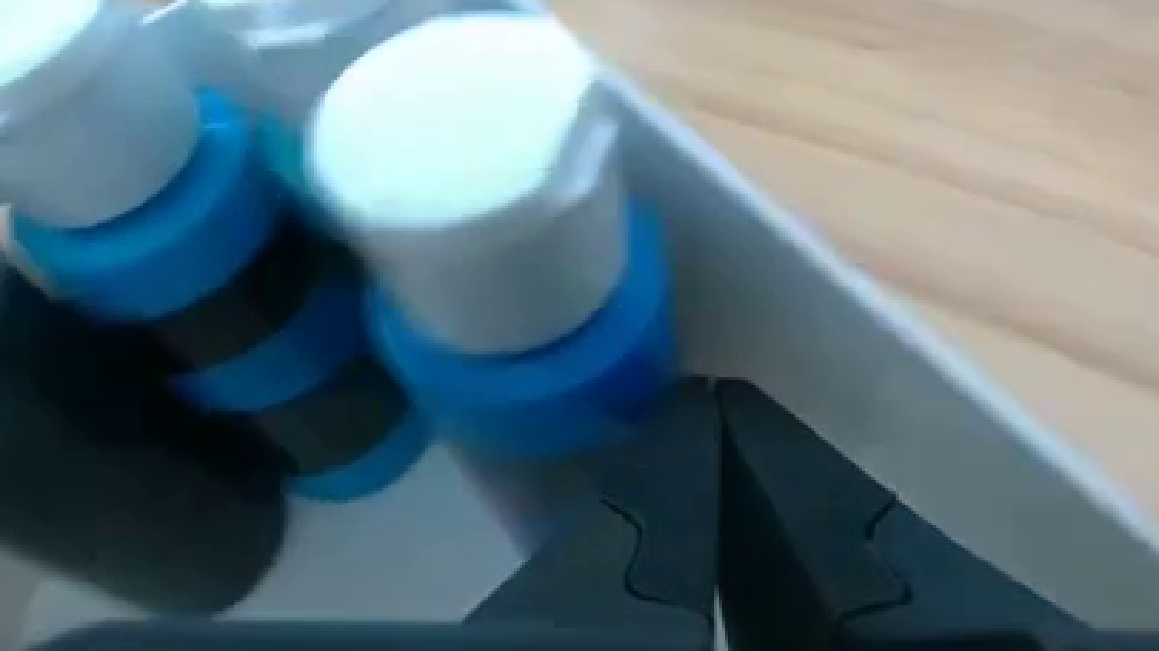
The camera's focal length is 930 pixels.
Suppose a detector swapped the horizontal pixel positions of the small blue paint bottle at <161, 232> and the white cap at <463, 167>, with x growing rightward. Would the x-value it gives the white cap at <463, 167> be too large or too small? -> too small
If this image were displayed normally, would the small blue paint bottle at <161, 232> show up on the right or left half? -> left
